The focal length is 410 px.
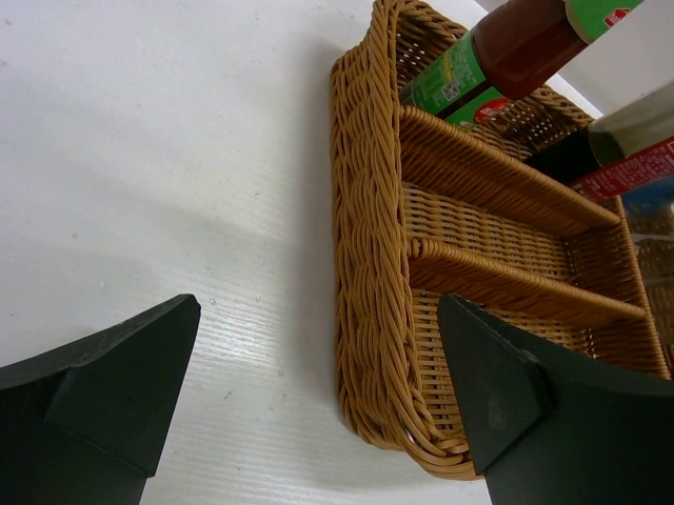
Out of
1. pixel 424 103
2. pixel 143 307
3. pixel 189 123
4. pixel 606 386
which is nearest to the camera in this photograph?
pixel 606 386

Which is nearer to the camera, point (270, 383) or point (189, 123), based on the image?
point (270, 383)

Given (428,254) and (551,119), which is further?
(551,119)

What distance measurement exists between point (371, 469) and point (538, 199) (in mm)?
239

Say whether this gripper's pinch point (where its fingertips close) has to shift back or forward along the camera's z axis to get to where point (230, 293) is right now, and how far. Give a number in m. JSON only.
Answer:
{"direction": "forward", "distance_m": 0.062}

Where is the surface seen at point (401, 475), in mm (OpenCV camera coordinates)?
(41, 123, 231)

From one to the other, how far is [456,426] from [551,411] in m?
0.198

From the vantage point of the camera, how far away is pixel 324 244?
0.831 feet

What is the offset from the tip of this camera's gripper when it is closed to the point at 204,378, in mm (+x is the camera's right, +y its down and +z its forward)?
(-54, 40, 43)

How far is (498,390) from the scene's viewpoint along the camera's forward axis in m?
0.097

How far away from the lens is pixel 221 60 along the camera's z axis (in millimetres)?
254

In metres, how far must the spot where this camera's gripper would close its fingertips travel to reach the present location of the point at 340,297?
0.086

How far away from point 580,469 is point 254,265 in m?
0.180

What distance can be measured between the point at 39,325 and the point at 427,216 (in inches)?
9.42

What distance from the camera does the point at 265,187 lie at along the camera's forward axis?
243 millimetres

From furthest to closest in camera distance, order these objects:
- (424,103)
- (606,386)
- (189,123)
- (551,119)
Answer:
(551,119), (424,103), (189,123), (606,386)

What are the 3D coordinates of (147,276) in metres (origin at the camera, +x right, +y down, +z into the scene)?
(-0.085, 0.008, 0.193)

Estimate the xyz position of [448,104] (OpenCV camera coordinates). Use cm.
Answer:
(7.5, -9.7, 25.8)

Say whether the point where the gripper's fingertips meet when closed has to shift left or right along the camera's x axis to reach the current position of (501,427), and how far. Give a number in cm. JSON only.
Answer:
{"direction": "right", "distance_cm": 4.5}

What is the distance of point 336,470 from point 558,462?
0.535 feet

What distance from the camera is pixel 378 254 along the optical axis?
0.205 meters

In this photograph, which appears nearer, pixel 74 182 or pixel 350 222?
pixel 74 182

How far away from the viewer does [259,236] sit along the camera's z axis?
231mm

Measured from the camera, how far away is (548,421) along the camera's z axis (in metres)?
0.075

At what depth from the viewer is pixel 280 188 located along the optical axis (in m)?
0.249

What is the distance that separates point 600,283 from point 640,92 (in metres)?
0.418

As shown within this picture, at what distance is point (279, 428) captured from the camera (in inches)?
8.01
